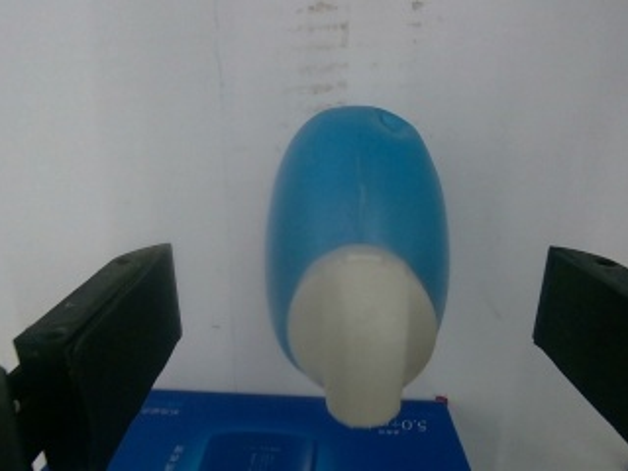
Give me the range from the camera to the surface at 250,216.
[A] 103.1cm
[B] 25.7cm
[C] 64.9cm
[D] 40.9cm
[B] 25.7cm
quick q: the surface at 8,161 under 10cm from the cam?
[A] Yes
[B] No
[B] No
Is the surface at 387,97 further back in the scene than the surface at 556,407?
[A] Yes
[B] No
[B] No
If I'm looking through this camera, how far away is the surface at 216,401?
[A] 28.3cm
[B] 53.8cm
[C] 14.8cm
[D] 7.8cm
[A] 28.3cm
